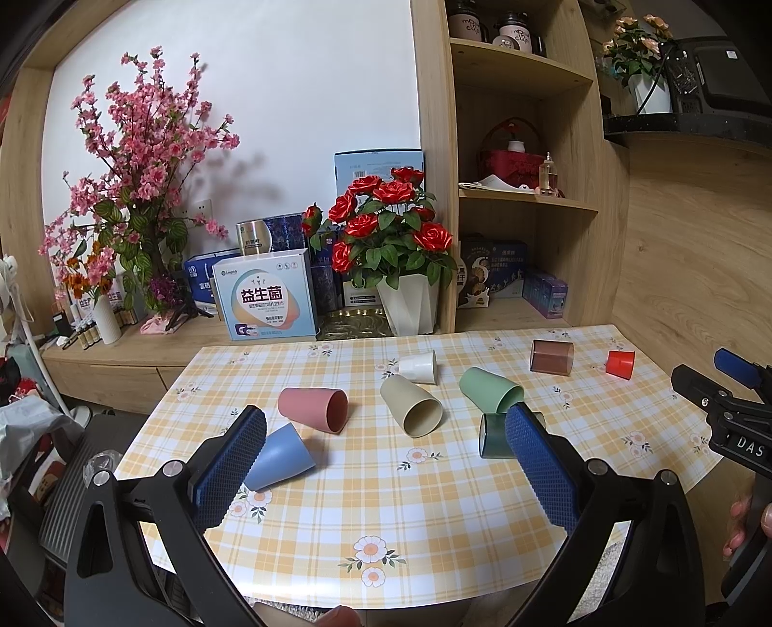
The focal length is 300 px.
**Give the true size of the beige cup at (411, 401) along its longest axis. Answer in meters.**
approximately 0.115 meters

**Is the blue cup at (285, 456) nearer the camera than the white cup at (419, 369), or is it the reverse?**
the blue cup

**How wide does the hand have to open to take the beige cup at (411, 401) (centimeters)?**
approximately 6.3 centimeters

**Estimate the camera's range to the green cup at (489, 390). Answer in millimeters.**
approximately 450 millimeters

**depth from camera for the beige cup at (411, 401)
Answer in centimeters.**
approximately 42.6 centimeters

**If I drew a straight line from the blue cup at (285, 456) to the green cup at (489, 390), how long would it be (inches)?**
approximately 12.7 inches

